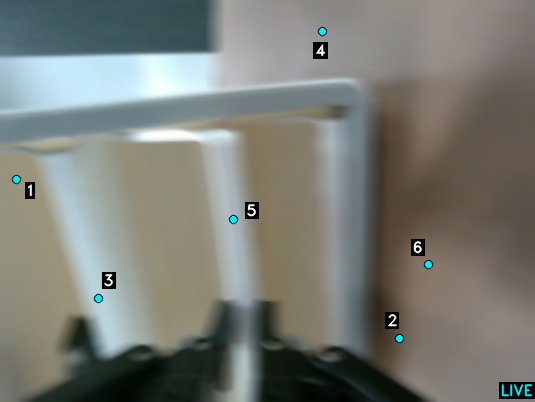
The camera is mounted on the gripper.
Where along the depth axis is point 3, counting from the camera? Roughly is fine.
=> roughly 167 millimeters
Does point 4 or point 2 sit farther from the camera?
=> point 4
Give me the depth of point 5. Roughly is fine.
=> roughly 143 millimeters
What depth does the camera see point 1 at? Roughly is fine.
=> roughly 169 millimeters
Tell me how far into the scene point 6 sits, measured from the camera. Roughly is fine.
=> roughly 164 millimeters
